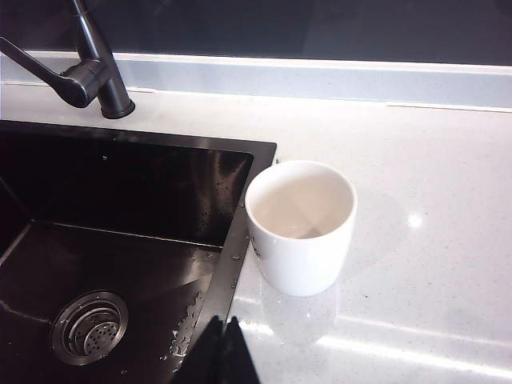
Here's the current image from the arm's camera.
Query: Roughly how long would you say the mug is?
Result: About 11.7 cm.
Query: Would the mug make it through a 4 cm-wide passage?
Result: No.
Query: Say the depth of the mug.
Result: About 36.0 cm.
